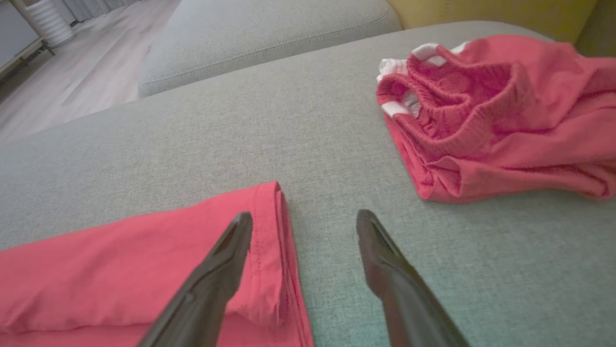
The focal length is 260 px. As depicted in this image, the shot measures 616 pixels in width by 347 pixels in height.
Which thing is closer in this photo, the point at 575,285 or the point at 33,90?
the point at 575,285

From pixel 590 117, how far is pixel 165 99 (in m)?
0.394

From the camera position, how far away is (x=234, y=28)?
526 mm

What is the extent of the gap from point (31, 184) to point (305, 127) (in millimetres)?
295

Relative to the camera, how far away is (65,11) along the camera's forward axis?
2899mm

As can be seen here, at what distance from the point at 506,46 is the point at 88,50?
2.834 meters

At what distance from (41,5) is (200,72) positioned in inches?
123.54

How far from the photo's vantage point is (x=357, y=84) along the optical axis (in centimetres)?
26.8

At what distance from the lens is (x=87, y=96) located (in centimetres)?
143.6

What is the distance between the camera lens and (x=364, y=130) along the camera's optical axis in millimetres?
219

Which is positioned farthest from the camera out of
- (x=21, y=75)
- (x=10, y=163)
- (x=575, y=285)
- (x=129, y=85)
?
(x=21, y=75)

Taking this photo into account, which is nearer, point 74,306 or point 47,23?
point 74,306

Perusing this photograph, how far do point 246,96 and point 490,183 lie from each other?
0.237 metres

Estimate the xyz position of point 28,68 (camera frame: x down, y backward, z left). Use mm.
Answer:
(-941, -2218, 2483)

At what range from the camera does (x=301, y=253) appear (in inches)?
6.20

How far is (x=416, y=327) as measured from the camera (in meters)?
0.061

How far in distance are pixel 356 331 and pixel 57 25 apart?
364.1 cm

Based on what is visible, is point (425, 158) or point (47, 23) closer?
point (425, 158)

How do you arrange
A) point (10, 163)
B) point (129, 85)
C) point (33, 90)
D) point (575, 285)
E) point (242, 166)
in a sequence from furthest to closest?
point (33, 90) → point (129, 85) → point (10, 163) → point (242, 166) → point (575, 285)

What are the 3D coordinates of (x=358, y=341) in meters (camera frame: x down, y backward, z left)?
(0.085, -0.125, -0.026)

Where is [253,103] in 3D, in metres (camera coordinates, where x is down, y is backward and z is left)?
(-0.071, -0.276, 0.056)

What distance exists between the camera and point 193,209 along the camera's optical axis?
0.169 m

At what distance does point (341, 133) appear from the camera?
0.727 feet
